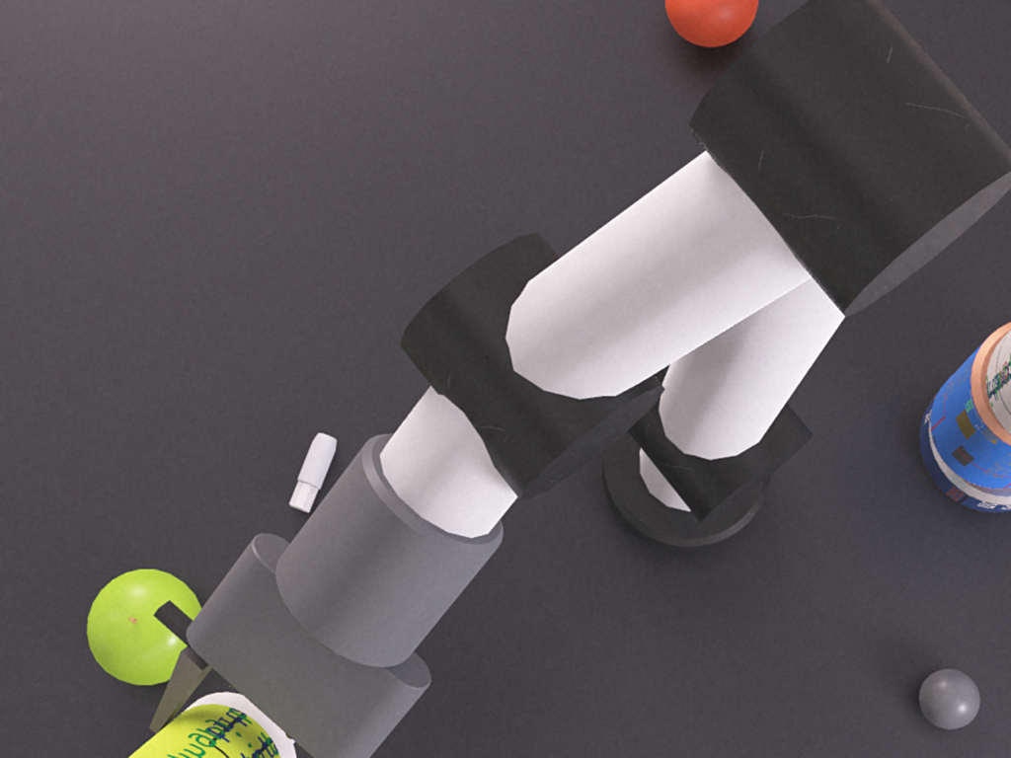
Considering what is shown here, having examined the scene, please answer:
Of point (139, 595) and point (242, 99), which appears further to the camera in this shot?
point (242, 99)

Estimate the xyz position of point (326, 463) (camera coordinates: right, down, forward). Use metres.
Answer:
(-0.106, 0.050, 1.115)

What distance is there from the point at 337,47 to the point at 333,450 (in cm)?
26.0

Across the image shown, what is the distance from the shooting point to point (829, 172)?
0.58 meters

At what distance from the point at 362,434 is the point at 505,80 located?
0.24 metres

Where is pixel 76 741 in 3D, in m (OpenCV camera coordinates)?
(-0.247, 0.209, 1.090)

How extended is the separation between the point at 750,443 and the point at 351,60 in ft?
1.35

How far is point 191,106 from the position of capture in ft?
3.87

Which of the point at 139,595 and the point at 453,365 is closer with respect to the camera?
the point at 453,365

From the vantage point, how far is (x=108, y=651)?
3.444 feet

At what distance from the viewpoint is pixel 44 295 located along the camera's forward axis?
1.15 meters

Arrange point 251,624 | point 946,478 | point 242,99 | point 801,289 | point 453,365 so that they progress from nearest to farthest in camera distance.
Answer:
point 801,289 < point 453,365 < point 251,624 < point 946,478 < point 242,99

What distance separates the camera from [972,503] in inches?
43.40

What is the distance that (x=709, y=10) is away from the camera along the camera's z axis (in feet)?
3.73

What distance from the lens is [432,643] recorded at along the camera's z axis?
1102 mm

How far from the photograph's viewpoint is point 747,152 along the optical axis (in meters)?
0.60

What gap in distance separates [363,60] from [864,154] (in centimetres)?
65.2

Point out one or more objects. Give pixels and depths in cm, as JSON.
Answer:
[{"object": "plug", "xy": [313, 472], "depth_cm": 111.1}]
